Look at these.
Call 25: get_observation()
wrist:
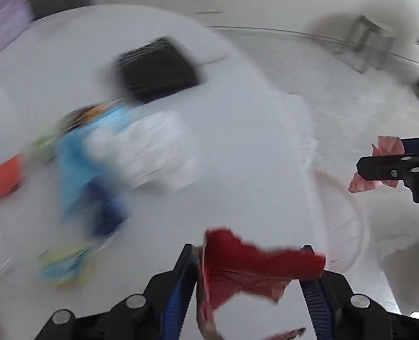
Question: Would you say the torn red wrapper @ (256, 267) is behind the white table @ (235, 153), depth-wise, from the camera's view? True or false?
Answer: false

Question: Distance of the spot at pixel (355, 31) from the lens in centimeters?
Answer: 174.5cm

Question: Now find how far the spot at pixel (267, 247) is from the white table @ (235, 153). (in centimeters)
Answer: 11.1cm

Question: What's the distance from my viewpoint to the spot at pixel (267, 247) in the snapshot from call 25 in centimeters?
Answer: 23.0cm

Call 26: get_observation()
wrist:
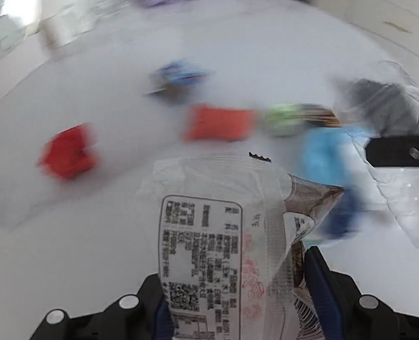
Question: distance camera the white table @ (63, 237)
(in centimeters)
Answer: 25.5cm

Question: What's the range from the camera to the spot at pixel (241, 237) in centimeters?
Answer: 8.9cm

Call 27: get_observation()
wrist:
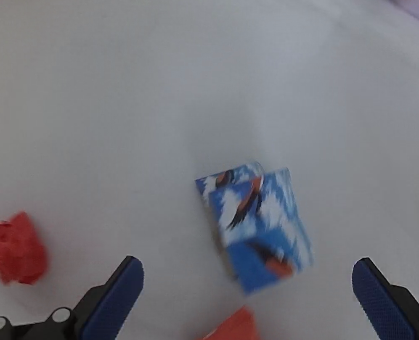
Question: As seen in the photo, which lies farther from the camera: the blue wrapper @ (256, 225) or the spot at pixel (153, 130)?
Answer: the spot at pixel (153, 130)

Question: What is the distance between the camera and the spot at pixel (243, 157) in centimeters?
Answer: 19.0cm

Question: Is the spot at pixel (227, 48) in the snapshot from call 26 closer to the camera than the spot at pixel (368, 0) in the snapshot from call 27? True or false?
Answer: false

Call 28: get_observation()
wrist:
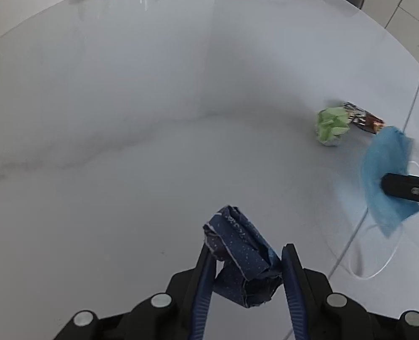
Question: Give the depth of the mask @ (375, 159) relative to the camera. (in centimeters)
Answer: 19.4cm

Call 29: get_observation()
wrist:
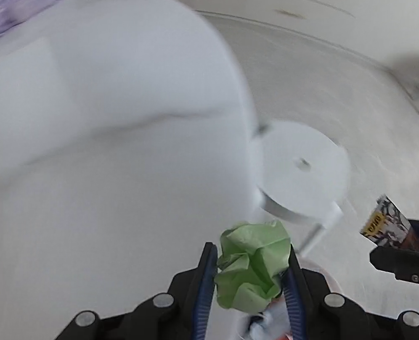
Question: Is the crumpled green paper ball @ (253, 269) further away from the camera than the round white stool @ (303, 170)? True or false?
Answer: false

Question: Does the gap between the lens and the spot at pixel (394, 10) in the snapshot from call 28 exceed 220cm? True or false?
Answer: false

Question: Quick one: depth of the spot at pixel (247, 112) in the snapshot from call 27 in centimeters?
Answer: 20.2cm

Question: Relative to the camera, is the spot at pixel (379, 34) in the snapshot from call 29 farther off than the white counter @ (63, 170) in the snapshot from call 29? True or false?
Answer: true

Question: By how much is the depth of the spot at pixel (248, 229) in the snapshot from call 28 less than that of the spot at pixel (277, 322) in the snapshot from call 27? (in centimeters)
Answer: 4.9cm

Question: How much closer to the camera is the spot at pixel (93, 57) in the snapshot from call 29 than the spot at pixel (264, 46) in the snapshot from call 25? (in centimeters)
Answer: 142.0cm

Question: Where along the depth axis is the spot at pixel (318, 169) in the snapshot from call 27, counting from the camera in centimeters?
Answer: 19.0cm

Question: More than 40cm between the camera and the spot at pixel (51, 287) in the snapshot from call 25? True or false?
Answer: false

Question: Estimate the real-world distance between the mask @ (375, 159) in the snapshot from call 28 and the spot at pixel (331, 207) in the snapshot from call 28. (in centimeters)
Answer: 6.0cm

